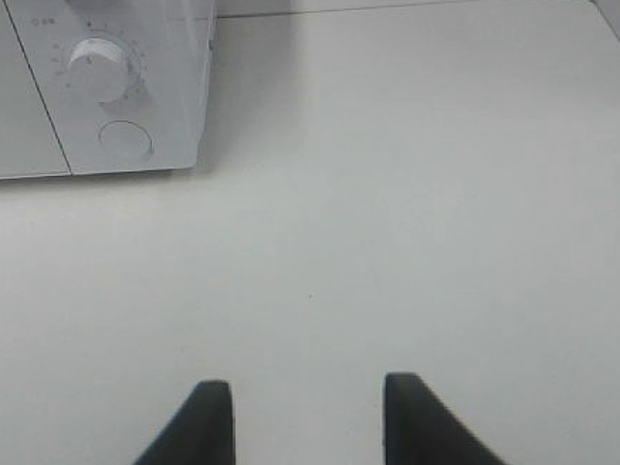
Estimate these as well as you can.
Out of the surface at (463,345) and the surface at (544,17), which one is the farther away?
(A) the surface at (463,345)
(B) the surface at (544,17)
B
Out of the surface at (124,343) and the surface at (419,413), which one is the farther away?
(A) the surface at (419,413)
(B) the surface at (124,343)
B
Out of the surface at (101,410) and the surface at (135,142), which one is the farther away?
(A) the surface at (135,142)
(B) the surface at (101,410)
A
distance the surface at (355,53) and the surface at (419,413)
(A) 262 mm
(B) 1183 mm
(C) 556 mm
C
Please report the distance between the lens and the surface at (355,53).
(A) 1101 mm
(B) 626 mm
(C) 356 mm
B
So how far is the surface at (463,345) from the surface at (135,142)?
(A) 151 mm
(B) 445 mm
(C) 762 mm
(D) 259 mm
D
